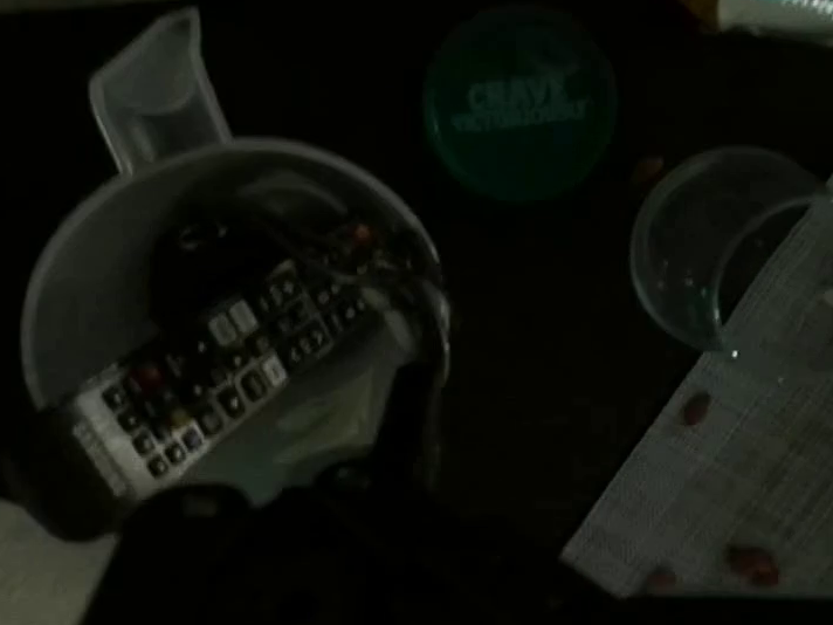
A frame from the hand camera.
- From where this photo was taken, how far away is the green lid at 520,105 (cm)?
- Close to 37.2 cm.
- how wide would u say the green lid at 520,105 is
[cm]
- About 8.6 cm, judging by the image.
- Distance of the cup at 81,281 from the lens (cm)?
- Close to 27.3 cm.
